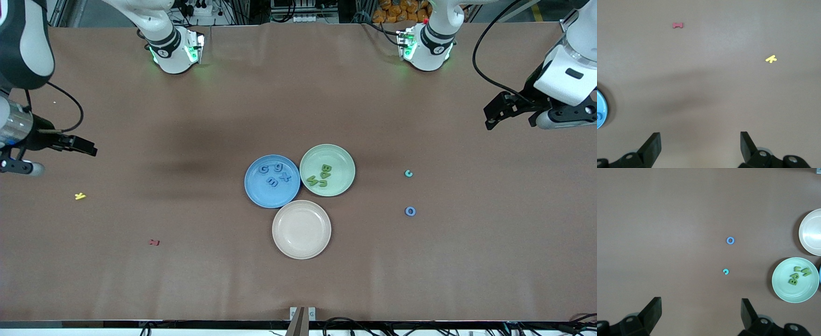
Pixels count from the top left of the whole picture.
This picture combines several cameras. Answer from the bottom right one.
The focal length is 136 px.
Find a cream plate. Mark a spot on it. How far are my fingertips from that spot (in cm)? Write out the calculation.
Where the fingertips would meet: at (701, 304), depth ≈ 16.4 cm
Cream plate: at (811, 236), depth ≈ 58.1 cm
Ahead = object depth - fingertip depth = 58.1 - 16.4 = 41.7 cm
Right of the fingertips ≈ 44.8 cm
Down from the fingertips ≈ -13.4 cm
Total distance = sqrt(ahead^2 + right^2 + down^2) = sqrt(41.7^2 + 44.8^2 + (-13.4)^2) = 62.7 cm
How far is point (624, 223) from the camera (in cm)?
61.5
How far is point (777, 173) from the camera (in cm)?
57.7
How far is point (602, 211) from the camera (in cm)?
61.7
